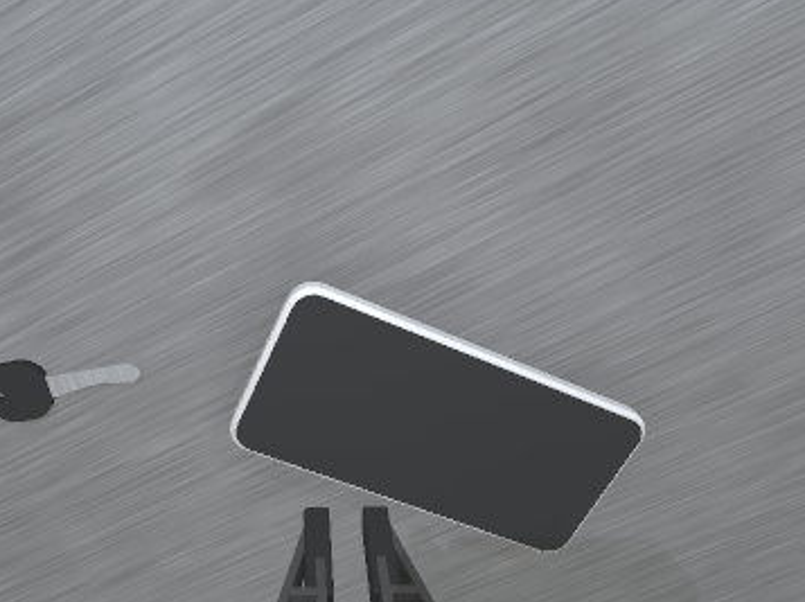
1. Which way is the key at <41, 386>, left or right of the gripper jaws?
Left
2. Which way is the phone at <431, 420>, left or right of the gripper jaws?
Right
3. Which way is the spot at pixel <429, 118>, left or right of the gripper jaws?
Right
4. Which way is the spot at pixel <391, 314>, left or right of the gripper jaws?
Right
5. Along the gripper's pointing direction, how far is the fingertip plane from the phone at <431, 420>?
About 0.062 m
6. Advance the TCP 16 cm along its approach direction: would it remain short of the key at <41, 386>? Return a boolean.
False
